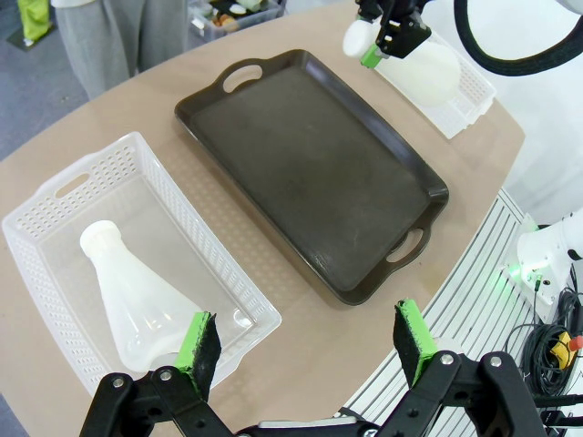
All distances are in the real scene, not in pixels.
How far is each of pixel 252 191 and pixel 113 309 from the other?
24.5cm

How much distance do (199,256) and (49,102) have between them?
174.9 cm

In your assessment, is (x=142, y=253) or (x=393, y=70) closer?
(x=142, y=253)

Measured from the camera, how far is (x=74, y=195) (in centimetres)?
35.3

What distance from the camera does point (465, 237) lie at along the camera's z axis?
53.0 centimetres

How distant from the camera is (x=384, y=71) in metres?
0.61

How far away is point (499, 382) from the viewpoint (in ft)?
0.25

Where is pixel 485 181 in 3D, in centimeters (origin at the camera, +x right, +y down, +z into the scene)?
(40.4, -8.5, 59.9)

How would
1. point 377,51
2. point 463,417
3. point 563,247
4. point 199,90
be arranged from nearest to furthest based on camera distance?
point 377,51, point 199,90, point 463,417, point 563,247

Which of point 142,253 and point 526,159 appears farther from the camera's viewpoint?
point 526,159

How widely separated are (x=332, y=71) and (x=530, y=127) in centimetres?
119.8

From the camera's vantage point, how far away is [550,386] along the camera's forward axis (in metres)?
0.57

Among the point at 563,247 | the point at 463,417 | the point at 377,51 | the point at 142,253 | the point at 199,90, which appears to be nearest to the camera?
the point at 377,51

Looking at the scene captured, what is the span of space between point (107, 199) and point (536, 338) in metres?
0.95

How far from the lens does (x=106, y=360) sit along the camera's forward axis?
1.089ft

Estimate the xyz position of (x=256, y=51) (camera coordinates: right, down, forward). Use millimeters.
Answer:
(-65, -324, 566)

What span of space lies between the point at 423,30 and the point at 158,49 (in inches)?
32.50

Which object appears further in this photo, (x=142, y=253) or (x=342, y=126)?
(x=342, y=126)

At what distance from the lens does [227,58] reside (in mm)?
543

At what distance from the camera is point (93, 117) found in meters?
0.44

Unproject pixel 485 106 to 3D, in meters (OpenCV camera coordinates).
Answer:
(0.404, -0.243, 0.575)

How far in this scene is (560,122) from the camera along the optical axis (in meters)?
1.04

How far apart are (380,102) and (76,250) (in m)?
0.57
